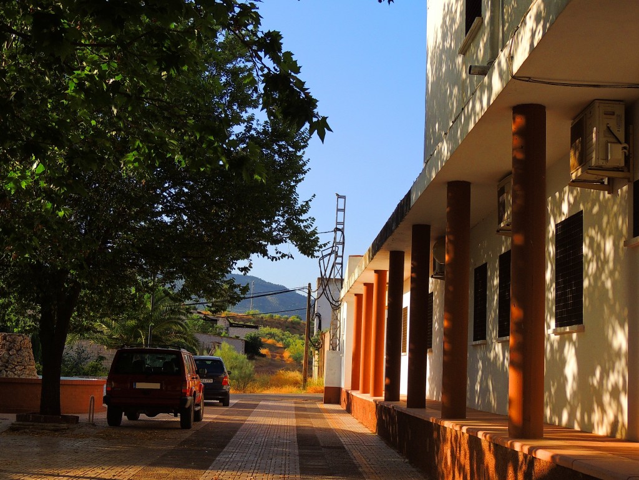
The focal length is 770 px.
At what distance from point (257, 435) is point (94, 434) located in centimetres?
333

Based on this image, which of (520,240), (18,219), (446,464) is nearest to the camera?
(520,240)

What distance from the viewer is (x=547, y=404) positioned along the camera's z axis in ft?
35.7

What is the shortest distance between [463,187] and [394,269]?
6034mm

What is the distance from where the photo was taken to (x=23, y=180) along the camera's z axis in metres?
10.5

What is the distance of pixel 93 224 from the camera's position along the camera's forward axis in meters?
14.6

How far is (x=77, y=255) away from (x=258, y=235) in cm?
438

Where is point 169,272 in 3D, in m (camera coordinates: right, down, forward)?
(-3.21, 0.70, 16.58)

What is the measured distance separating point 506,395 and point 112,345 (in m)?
31.5

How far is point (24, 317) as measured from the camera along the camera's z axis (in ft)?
69.2

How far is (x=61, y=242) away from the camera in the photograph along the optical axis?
12.2 m

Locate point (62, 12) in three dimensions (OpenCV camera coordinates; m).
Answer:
(-1.96, -1.73, 5.91)

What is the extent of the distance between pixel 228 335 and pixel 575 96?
67.8 metres

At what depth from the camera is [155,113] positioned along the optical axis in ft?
29.5

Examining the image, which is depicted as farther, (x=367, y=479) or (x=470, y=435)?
(x=367, y=479)

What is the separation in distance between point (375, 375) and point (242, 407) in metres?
8.22

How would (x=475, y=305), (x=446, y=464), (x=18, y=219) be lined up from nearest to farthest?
(x=446, y=464)
(x=18, y=219)
(x=475, y=305)

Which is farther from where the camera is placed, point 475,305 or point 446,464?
point 475,305

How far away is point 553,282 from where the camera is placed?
428 inches

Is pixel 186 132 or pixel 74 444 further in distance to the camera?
pixel 74 444

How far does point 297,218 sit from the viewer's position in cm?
1698

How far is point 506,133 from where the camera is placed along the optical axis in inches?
368

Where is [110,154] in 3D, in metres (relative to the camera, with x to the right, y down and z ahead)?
(-2.53, -1.03, 9.40)
